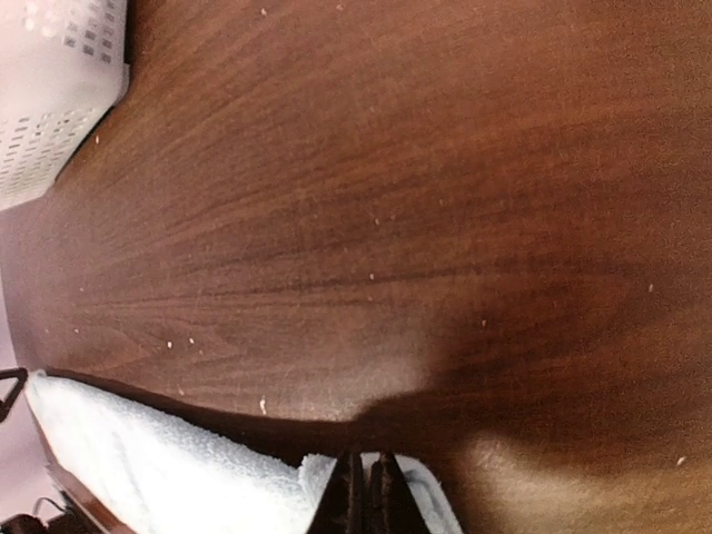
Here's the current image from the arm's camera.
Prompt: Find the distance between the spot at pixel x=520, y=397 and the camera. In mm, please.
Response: Approximately 96 mm.

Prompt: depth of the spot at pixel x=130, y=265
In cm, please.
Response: Approximately 18.6 cm.

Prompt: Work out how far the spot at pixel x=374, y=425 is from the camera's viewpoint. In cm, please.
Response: Approximately 11.9 cm.

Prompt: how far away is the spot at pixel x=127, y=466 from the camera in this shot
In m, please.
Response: Approximately 0.215 m.

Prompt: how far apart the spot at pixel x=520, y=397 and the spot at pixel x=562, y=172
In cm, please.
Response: Approximately 6.2 cm.

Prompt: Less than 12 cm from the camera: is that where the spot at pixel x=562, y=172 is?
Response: Yes.

